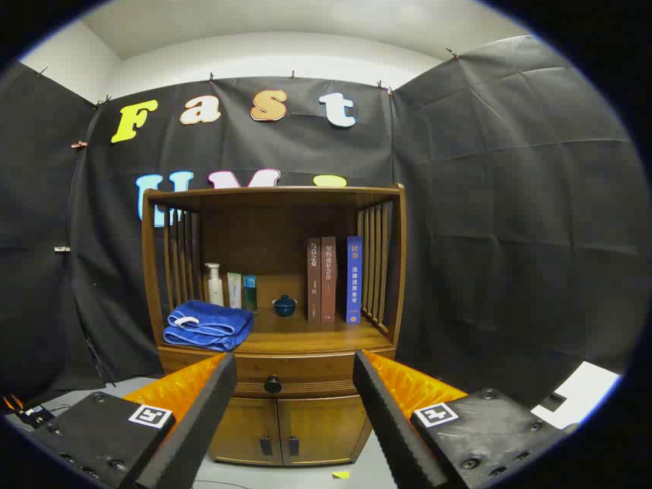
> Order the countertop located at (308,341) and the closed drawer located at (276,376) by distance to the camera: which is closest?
The closed drawer is closest.
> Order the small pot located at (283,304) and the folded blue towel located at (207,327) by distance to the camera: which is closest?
The folded blue towel is closest.
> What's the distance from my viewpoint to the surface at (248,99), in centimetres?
It's 120.5 centimetres away.
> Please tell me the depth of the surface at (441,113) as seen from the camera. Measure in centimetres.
It's about 103.9 centimetres away.
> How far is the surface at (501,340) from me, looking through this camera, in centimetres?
Roughly 68.1 centimetres.
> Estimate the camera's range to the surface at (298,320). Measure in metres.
I'd say 0.680 metres.
